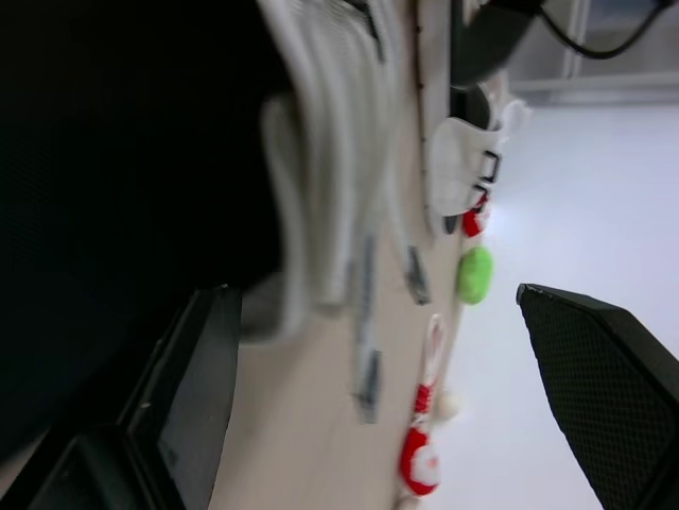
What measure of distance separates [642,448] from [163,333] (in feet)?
0.25

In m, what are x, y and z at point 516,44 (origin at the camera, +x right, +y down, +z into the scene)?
(0.083, -0.100, 0.192)

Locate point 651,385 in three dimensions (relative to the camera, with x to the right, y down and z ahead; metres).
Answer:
(0.046, 0.019, 0.060)

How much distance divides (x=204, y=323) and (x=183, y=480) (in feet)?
0.08

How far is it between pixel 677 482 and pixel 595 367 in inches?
0.78

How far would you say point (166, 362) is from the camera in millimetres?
61

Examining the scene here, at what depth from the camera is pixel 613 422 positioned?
67 mm

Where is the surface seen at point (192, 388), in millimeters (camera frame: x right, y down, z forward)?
(-24, 21, 65)

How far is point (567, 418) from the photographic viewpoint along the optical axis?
8.1 centimetres

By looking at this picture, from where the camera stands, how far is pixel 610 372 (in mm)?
68

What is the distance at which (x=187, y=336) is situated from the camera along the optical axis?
6.7cm

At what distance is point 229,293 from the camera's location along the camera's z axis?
0.288 feet

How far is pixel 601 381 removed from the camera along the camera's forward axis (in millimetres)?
70

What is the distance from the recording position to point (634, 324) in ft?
0.23

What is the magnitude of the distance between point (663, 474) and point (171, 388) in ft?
0.23

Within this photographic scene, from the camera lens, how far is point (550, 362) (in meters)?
0.09

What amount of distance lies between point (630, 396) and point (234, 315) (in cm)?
7.4
